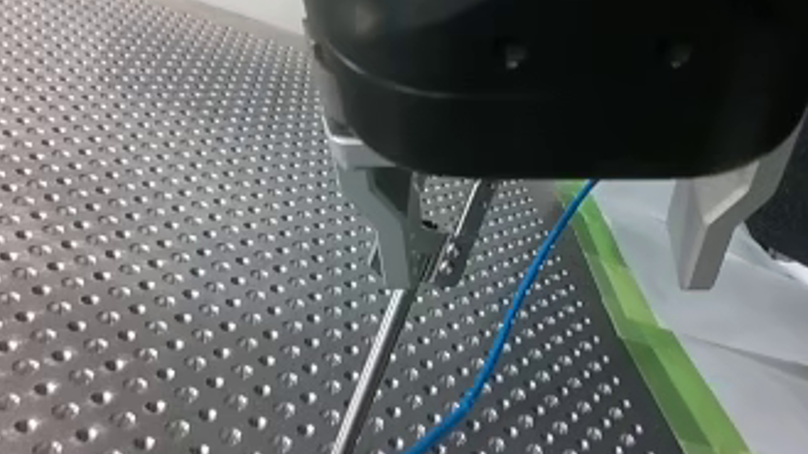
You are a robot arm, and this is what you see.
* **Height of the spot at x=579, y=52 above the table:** 8.5 inches
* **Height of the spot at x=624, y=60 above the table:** 8.5 inches
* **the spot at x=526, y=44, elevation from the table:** 8.4 inches
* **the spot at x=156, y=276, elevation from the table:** 0.0 inches
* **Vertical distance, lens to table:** 9.0 inches
